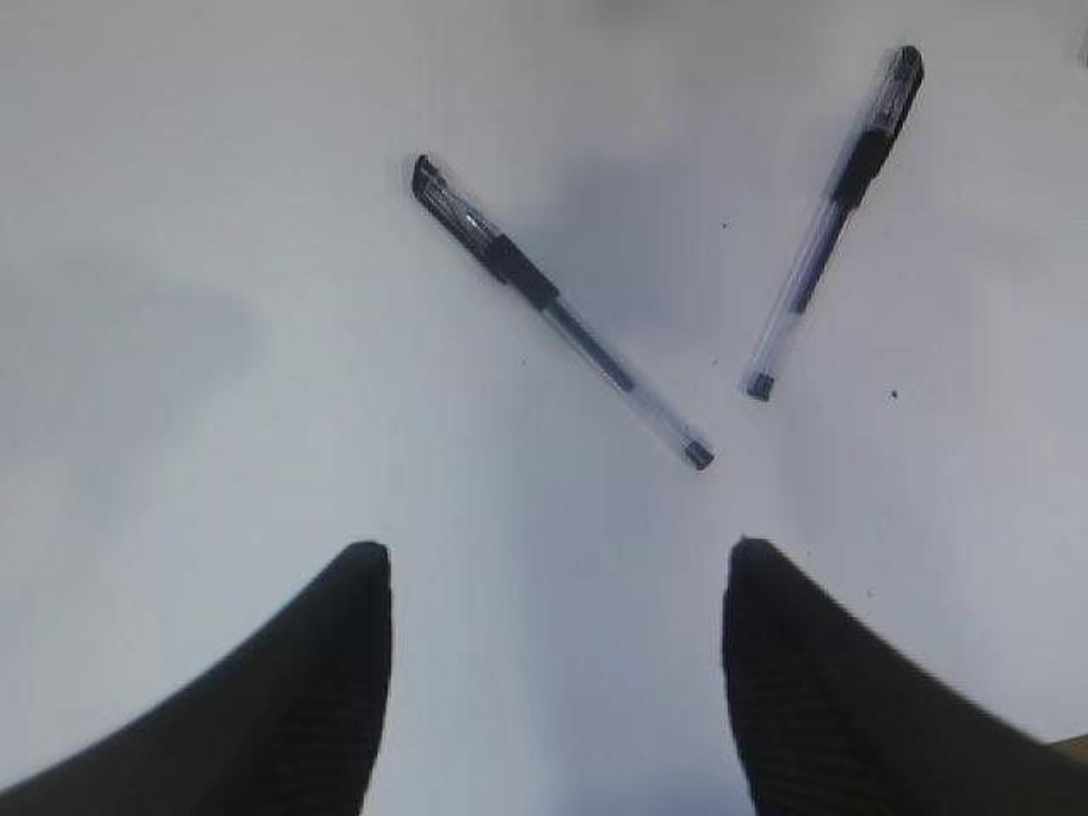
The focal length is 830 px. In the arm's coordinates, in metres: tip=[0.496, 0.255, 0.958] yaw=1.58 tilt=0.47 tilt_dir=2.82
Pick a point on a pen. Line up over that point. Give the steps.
Pen: pixel (500, 255)
Where the gripper would land: (469, 506)
Gap right in the image ≈ 0.010 m
Gap up in the image ≈ 0.089 m
Image right, in the arm's axes = (cos(yaw), sin(yaw)) = (cos(1.58), sin(1.58)) = (-0.009, 1.000)
Image up, in the arm's axes = (-sin(yaw), cos(yaw)) = (-1.000, -0.009)
Move = gap right × image right + gap up × image up = 0.010 × (-0.009, 1.000) + 0.089 × (-1.000, -0.009) = (-0.089, 0.009) m
Target = tip + move = (0.496, 0.255) + (-0.089, 0.009) = (0.407, 0.264) m
Distance to move = √((-0.089)² + 0.009²) = 0.089 m
Already lined up (within 0.02 m)? 0.089 ≥ 0.02, so no
